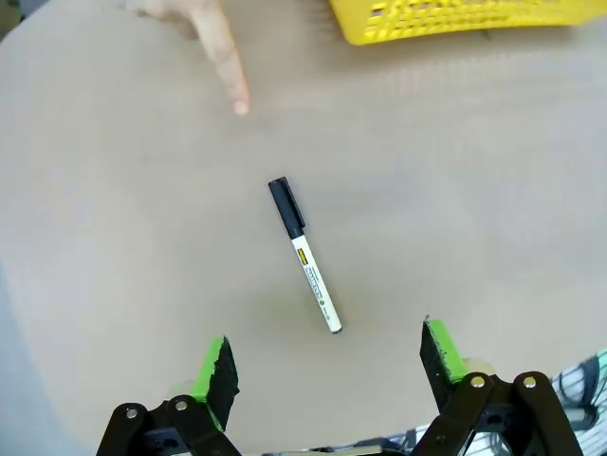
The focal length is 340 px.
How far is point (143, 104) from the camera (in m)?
0.287
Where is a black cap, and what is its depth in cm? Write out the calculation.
Pixel: (289, 213)
Endpoints: (276, 180), (299, 236)
Span in the image = sqrt((299 - 276)**2 + (236 - 180)**2) = 61 px
Real span ~ 5.1 cm
Distance = focal length * real span / span in the image = 340 * 5.1 / 61 = 28.4 cm
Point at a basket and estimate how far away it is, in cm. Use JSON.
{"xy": [367, 21], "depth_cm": 19.8}
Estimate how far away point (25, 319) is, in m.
0.323
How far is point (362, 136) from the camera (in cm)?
28.1
